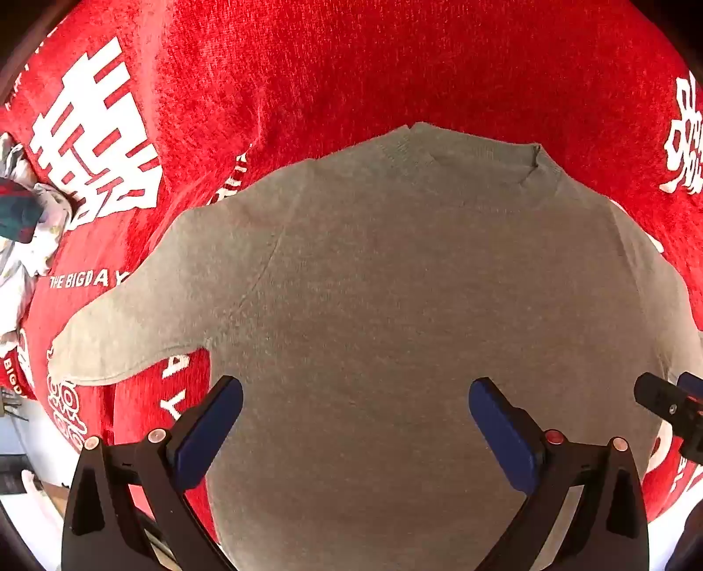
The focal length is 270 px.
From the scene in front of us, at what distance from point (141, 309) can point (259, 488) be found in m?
0.200

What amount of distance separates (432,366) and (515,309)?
2.78 inches

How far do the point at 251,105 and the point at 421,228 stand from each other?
18.9 cm

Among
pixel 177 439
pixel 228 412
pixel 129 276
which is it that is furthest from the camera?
pixel 129 276

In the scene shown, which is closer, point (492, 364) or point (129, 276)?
point (492, 364)

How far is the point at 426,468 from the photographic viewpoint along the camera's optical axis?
0.137 m

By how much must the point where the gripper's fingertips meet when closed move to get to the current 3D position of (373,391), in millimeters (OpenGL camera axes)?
(12, -22, -26)

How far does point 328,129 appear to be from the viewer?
20.8 centimetres

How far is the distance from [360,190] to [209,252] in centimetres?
13.6

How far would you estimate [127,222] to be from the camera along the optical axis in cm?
27.5

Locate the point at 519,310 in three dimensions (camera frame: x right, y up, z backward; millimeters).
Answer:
(113, -9, -159)

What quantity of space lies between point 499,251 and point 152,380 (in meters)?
0.309

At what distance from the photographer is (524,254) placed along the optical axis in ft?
0.565

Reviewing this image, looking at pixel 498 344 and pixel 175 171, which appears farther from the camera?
pixel 175 171

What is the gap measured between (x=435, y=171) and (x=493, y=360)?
0.505ft

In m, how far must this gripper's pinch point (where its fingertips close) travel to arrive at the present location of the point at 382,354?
0.037

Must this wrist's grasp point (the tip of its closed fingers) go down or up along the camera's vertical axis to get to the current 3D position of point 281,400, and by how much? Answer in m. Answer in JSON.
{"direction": "down", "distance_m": 0.032}

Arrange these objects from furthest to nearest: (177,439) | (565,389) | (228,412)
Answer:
(565,389) > (228,412) > (177,439)

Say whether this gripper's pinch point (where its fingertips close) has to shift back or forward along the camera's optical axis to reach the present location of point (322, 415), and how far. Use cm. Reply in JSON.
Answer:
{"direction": "forward", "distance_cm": 2.5}

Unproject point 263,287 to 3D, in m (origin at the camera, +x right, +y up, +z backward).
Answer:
(-0.065, 0.007, -0.188)

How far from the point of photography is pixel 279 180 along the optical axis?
0.721 ft

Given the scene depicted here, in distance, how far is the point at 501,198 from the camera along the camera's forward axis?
0.189 meters

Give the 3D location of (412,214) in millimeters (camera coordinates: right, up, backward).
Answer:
(44, 62, -193)

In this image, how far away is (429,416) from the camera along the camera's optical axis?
0.147m

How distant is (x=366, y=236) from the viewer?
0.630 feet

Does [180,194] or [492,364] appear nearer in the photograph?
[492,364]

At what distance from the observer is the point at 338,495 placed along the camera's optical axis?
138mm
